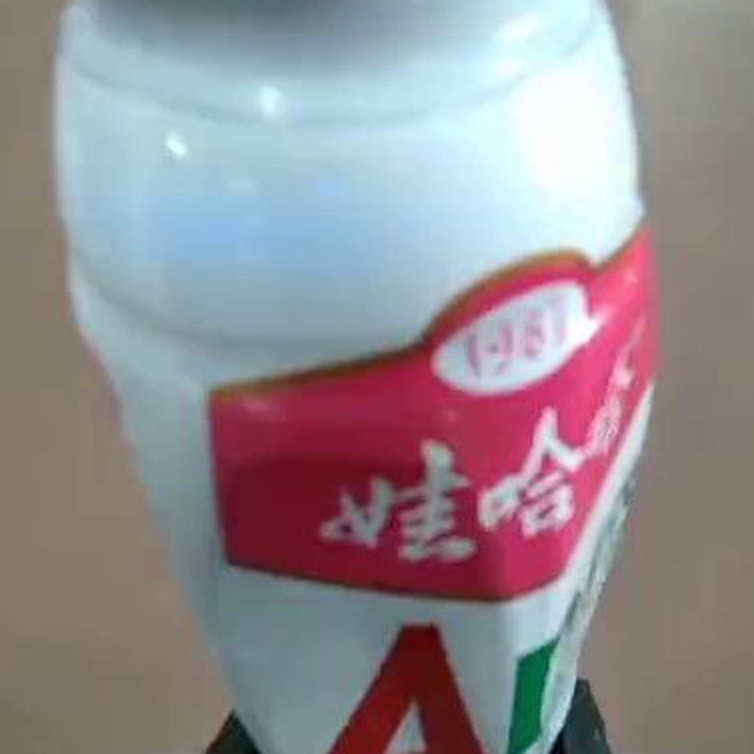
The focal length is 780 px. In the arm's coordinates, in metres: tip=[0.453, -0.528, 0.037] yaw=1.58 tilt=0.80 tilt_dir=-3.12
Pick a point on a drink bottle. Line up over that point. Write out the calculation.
Drink bottle: at (403, 433)
Going straight down, the gripper lands at: (424, 714)
Gap right in the picture ≈ 0.007 m (measured in the arm's xy plane; from this camera angle, the point appears left of the landing spot)
Gap up in the picture ≈ -0.019 m (measured in the arm's xy plane; from this camera angle, the point appears above the landing spot)
Picture right, in the arm's axes = (cos(yaw), sin(yaw)) = (cos(1.58), sin(1.58)) = (-0.009, 1.000)
Picture up, in the arm's axes = (-sin(yaw), cos(yaw)) = (-1.000, -0.009)
Move = gap right × picture right + gap up × picture up = 0.007 × (-0.009, 1.000) + (-0.019) × (-1.000, -0.009) = (0.019, 0.007) m
Target = tip + move = (0.453, -0.528) + (0.019, 0.007) = (0.472, -0.521) m
Length of the move = √(0.019² + 0.007²) = 0.02025 m
Already lined up (within 0.02 m)? 0.02025 ≥ 0.02, so no
